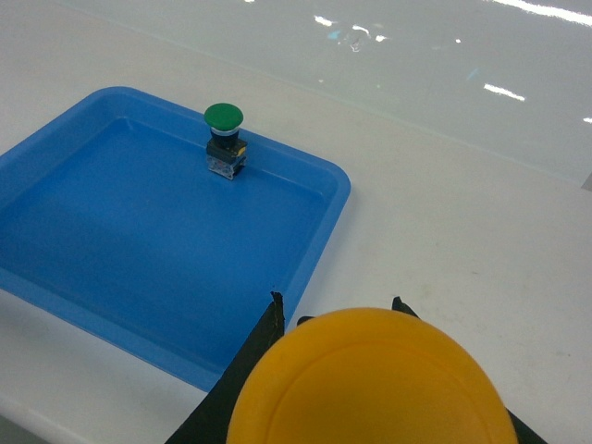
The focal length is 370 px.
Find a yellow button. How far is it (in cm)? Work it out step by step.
Pixel: (372, 379)
Edges: (249, 376), (487, 376)
Apparent span = 487 - 249 = 238 px
Actual span ≈ 4.6 cm
Distance from the camera = focal length · actual span / apparent span = 370 · 4.6 / 238 = 7.2 cm
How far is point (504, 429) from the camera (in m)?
0.061
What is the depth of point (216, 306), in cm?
32.3
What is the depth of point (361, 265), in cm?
37.0
